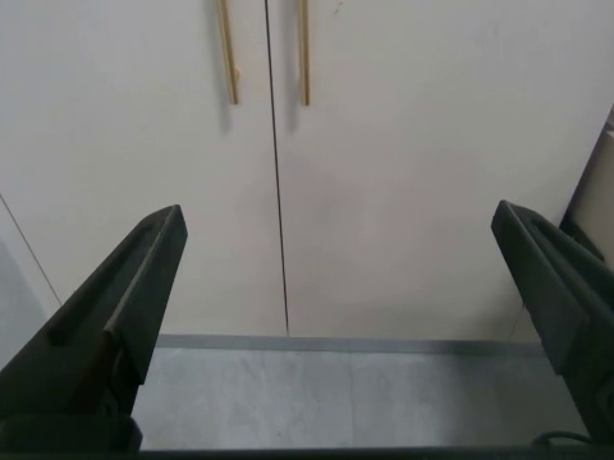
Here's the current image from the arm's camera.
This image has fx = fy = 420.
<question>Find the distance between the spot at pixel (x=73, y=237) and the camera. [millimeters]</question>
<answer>630 mm</answer>
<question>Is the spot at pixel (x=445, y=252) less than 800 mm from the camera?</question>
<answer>Yes</answer>
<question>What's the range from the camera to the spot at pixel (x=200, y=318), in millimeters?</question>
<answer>748 mm</answer>
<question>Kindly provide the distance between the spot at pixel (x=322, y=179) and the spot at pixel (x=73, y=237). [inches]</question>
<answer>15.3 in</answer>
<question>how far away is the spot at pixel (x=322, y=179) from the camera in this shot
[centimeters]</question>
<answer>56.6 cm</answer>
